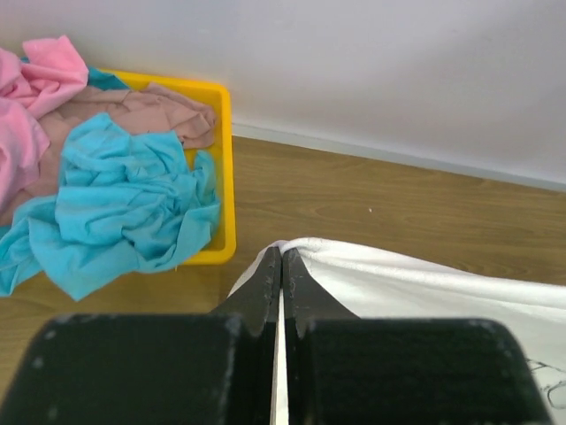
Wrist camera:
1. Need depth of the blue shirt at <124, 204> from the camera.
13.4 inches
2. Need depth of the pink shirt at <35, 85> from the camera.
14.3 inches
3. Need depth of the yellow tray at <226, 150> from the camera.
17.1 inches
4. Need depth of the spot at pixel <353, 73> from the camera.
17.7 inches
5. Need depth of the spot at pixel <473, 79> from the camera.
18.1 inches
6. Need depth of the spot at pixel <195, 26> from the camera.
15.3 inches
